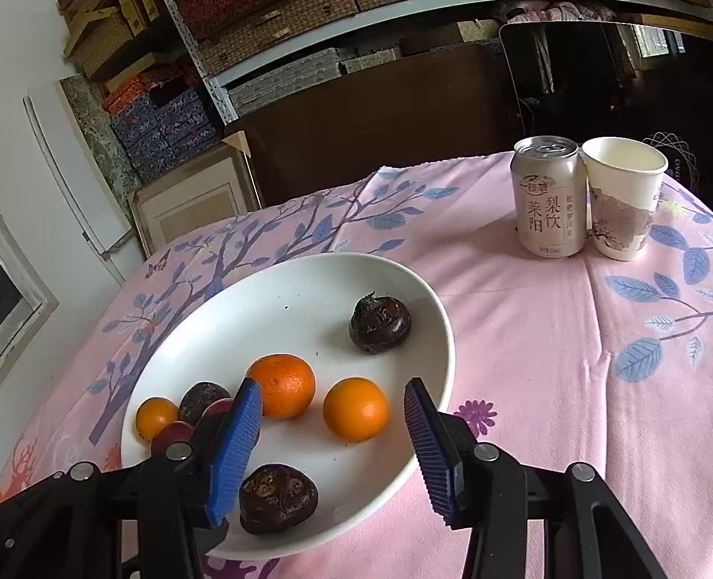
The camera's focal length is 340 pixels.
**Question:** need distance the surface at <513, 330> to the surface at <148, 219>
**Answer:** 145.9 cm

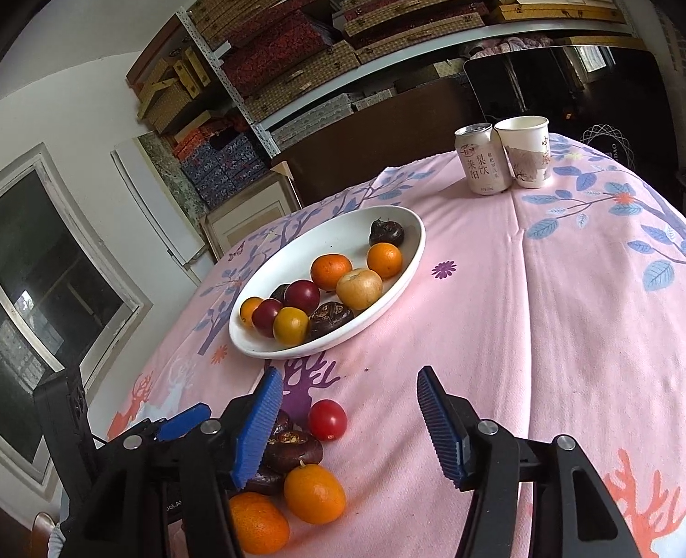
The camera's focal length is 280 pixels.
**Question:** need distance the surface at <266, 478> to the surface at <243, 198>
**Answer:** 137.7 cm

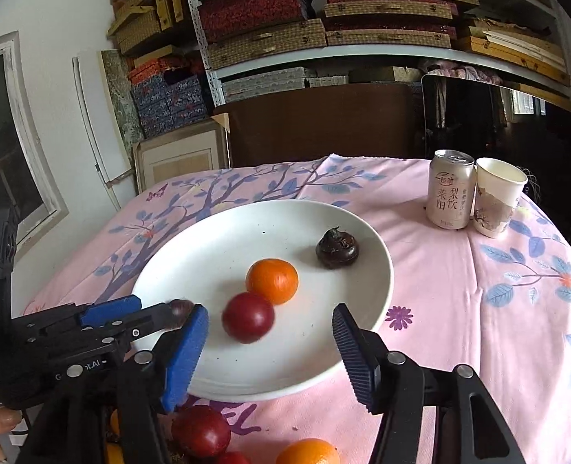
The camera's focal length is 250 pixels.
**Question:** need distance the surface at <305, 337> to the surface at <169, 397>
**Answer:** 14.3 cm

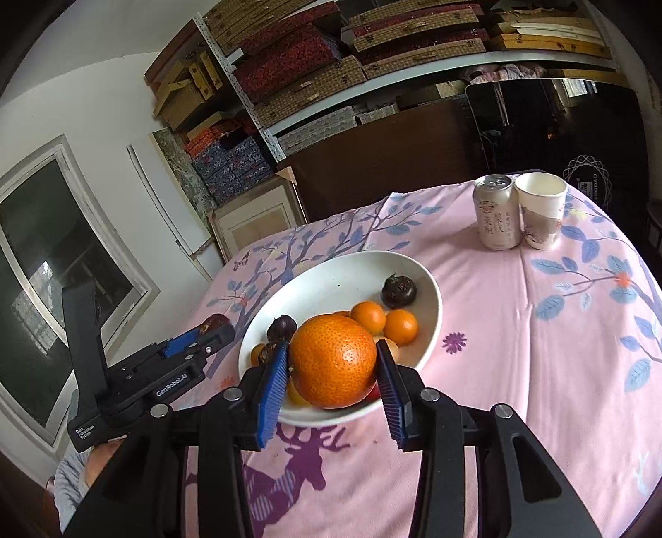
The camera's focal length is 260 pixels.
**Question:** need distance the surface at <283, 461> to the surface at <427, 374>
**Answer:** 16.9 cm

